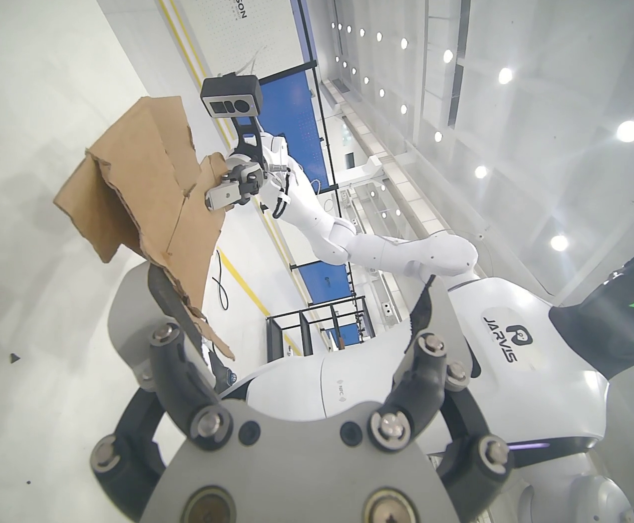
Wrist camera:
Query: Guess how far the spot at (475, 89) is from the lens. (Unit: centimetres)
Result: 366.4 centimetres
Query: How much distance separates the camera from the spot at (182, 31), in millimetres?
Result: 2003 millimetres
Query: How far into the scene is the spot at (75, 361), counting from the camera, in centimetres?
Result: 21.0 centimetres
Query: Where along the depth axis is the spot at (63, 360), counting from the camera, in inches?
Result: 7.9 inches
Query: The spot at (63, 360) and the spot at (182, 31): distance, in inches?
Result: 118.9 inches
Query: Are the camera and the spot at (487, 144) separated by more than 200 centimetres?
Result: Yes
